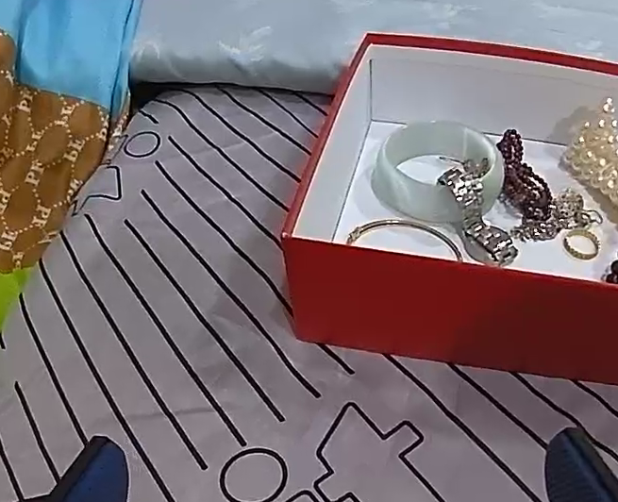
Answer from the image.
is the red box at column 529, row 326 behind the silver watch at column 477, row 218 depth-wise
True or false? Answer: False.
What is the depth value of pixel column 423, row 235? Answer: 30.1 centimeters.
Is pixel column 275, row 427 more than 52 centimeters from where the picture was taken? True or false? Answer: False.
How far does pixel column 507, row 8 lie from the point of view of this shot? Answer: 41.5 centimeters.
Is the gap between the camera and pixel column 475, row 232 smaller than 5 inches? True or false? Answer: False.
